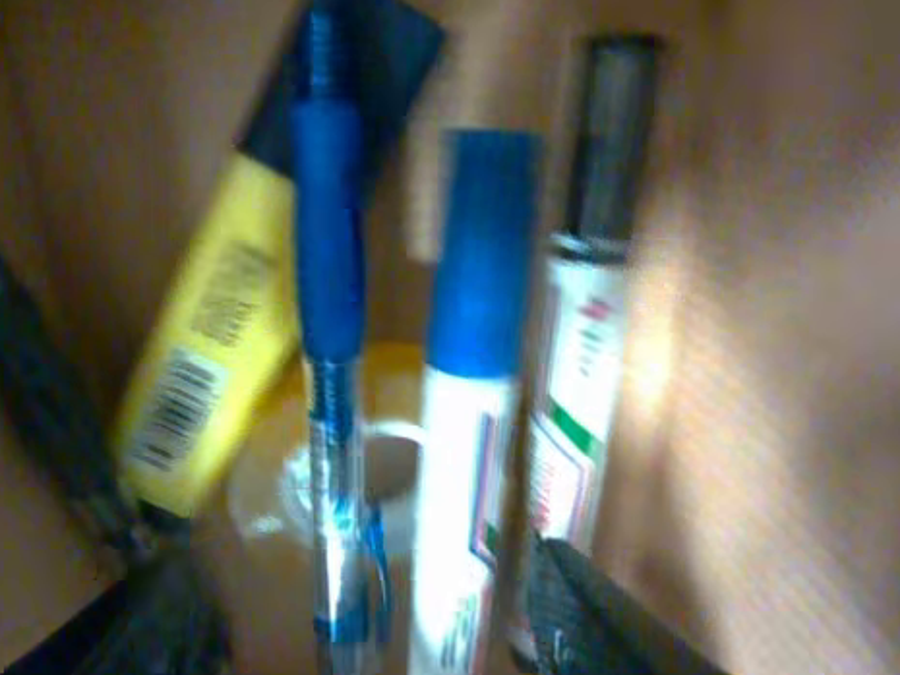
In the camera picture, the jaws need to travel toward the blue pen at pixel (320, 283) by going up.
Laterally, the blue pen at pixel (320, 283) lies away from the gripper tips by 8 millimeters to the left.
Along the tool axis, the blue-capped marker at pixel (477, 380) sits beyond the tool tip by 22 millimeters.
Relative to the jaws, the side-to-side position of the blue-capped marker at pixel (477, 380) is 18 millimeters to the right.
In the gripper's forward direction, the gap from the tips to the blue pen at pixel (320, 283) measures 25 millimeters.
In the tool frame, the up-or-down offset from the tool line to the blue-capped marker at pixel (477, 380) is 21 millimeters up.
